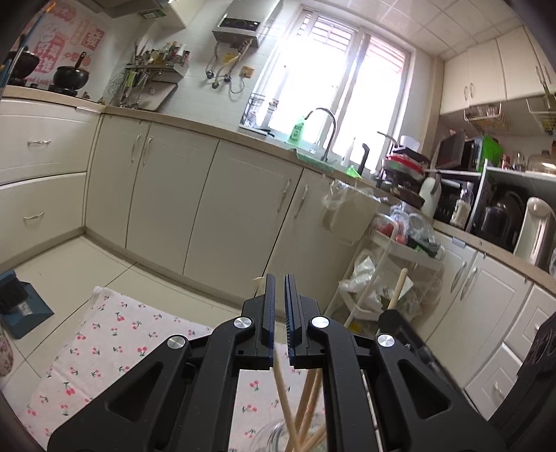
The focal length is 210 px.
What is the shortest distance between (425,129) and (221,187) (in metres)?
1.529

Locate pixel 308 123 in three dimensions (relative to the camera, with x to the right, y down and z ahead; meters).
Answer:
(0.224, -0.724, 1.385)

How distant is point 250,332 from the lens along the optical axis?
7.7cm

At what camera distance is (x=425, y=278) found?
764 mm

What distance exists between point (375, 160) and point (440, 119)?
71.8cm

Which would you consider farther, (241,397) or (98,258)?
(98,258)

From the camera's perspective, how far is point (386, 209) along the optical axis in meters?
0.865

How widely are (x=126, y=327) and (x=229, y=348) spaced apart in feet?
0.903

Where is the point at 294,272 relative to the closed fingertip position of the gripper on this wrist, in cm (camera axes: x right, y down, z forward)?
(8.1, 17.4, 82.7)

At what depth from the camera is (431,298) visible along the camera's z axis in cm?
73.8

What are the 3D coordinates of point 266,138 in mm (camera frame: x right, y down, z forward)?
(-69, -585, 1341)

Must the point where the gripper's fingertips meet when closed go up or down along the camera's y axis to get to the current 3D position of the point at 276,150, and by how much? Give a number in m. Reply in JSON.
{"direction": "up", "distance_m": 0.340}

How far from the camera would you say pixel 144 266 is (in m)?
0.990

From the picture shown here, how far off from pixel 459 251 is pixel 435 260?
154mm

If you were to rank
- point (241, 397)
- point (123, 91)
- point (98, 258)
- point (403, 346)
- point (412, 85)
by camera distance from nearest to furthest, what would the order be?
point (403, 346) < point (241, 397) < point (98, 258) < point (123, 91) < point (412, 85)

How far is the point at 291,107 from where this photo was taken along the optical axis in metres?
1.389

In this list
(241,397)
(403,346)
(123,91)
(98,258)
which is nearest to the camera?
(403,346)

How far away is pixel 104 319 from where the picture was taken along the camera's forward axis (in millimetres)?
212

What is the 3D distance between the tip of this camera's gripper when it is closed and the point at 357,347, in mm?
71

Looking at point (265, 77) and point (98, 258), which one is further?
point (265, 77)

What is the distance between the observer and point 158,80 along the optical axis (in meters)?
1.121

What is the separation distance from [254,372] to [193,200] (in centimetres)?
78.1

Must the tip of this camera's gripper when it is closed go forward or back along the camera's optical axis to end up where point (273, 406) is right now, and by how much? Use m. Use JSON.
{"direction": "forward", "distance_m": 0.075}

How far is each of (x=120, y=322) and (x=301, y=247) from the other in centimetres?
77.7

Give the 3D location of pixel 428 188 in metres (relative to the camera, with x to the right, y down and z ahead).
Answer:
(0.870, -0.214, 0.991)

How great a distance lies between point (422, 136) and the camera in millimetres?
1250

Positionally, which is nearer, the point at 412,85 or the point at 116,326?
the point at 116,326
